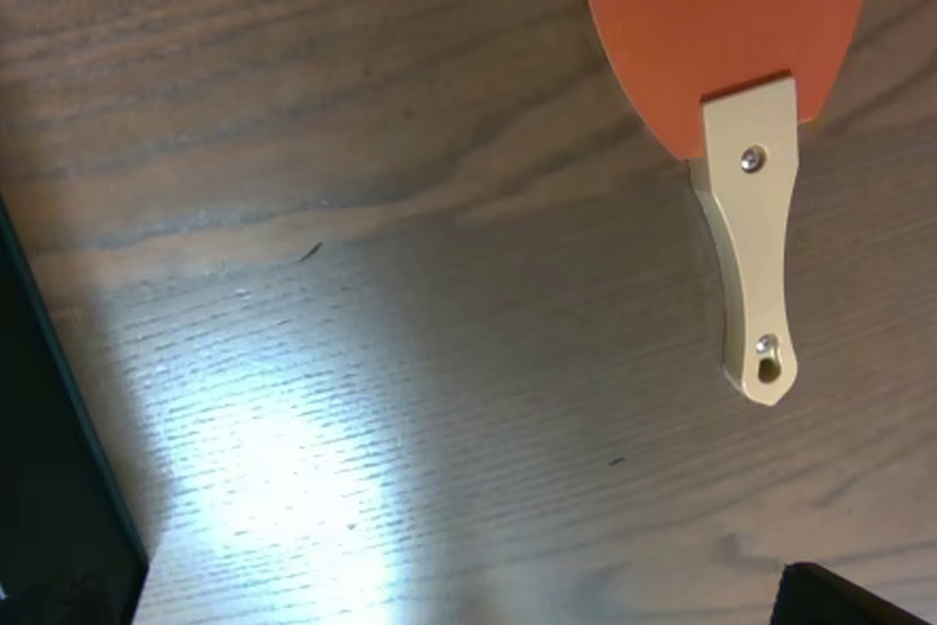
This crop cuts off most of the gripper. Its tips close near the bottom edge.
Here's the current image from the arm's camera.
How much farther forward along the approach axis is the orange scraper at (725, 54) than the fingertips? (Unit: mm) 182
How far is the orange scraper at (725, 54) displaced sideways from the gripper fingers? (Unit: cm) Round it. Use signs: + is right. 10
